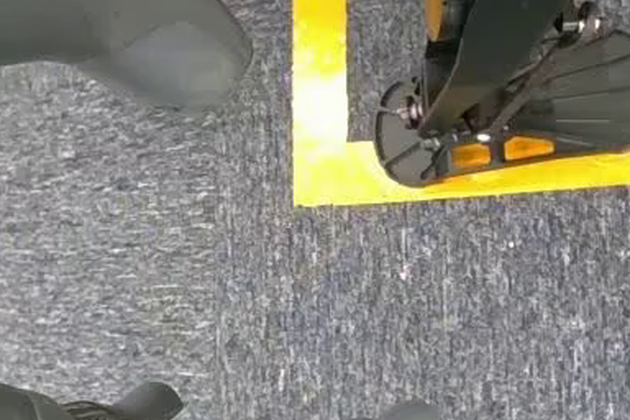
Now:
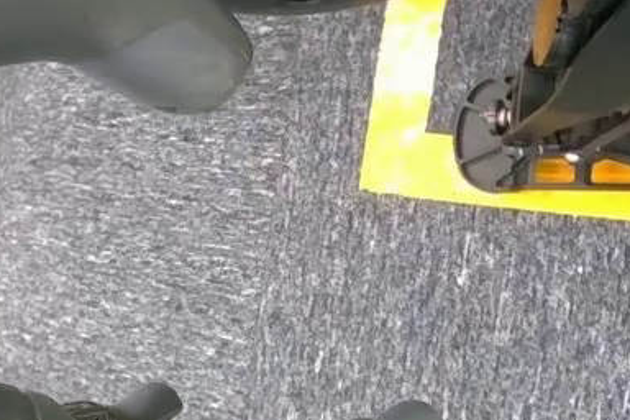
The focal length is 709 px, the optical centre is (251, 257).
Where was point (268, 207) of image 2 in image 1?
[209, 239]
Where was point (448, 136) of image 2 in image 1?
[369, 142]
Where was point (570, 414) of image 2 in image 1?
[527, 383]
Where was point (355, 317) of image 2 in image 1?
[309, 330]
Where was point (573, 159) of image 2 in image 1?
[485, 140]
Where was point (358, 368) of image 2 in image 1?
[320, 379]
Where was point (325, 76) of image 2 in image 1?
[245, 106]
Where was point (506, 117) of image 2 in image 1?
[417, 110]
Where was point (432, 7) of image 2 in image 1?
[334, 25]
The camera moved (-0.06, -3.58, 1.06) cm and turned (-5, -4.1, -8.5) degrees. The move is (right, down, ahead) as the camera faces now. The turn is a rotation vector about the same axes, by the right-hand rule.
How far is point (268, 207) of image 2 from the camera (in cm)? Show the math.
Match in image 1: (209, 239)
Lens distortion: small
Corrected for the turn = (209, 239) rotated by (5, 4.1, 8.5) degrees = (267, 175)
Disparity in y = 175 - 207 = -32 px
Pixels from centre = 175 - 257 = -82 px
Depth = (focal length * move down - pixels from centre * move ahead) / disparity = (709 * (-3.58) - (-82) * 1.06) / (-32) = (-2538.22 - (-86.92)) / (-32) = -2451.3 / (-32) = 76.6 cm
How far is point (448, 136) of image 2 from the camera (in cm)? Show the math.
Match in image 1: (369, 142)
Lens distortion: small
Corrected for the turn = (369, 142) rotated by (5, 4.1, 8.5) degrees = (445, 99)
Disparity in y = 99 - 136 = -37 px
Pixels from centre = 99 - 257 = -158 px
Depth = (focal length * move down - pixels from centre * move ahead) / disparity = (709 * (-3.58) - (-158) * 1.06) / (-37) = (-2538.22 - (-167.48)) / (-37) = -2370.74 / (-37) = 64.1 cm
